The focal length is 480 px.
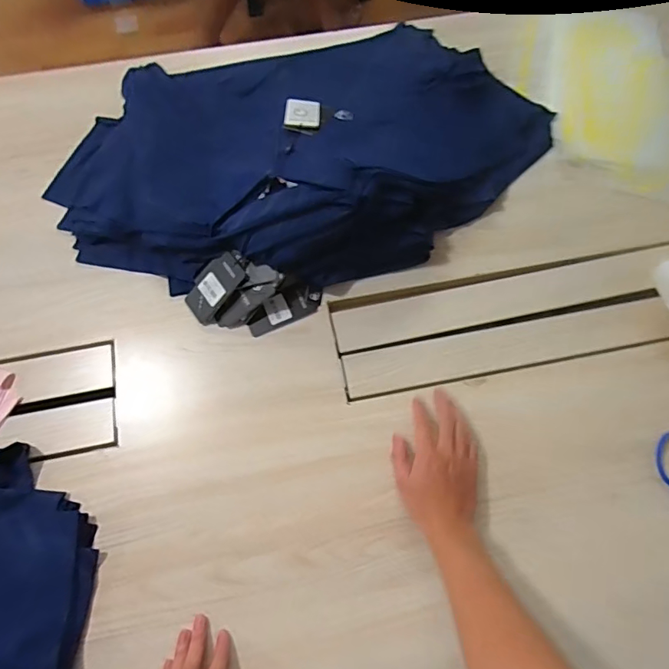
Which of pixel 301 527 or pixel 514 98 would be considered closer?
pixel 301 527

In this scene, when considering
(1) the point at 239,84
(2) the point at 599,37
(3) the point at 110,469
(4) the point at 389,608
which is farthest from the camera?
(2) the point at 599,37

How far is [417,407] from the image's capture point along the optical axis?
0.623 metres

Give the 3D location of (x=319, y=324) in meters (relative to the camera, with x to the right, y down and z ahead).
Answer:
(-0.021, -0.014, 0.673)

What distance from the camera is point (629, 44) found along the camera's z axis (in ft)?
2.695

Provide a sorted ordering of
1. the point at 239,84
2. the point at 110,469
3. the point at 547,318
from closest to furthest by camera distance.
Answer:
the point at 110,469, the point at 547,318, the point at 239,84

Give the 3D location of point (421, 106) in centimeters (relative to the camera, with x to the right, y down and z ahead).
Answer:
(13.3, -34.8, 73.3)

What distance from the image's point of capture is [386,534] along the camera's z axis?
1.893 ft

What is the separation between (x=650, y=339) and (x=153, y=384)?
673 mm

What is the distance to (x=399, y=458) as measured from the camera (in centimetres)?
58.9

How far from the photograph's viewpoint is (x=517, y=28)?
0.832 m

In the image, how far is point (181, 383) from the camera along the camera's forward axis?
2.110 feet

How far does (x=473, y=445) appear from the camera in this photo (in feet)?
1.924

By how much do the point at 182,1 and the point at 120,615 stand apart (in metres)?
2.084

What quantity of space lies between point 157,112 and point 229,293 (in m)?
0.308

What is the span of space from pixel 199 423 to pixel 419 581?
0.331 m

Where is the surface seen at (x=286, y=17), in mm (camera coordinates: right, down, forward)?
(-194, -1285, 1946)

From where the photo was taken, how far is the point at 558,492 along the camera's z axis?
1.976 feet

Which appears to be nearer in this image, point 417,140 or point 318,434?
point 318,434

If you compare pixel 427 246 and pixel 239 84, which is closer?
pixel 427 246

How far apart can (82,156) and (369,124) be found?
44.9cm

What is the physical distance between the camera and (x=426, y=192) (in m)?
0.625

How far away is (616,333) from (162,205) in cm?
65.8
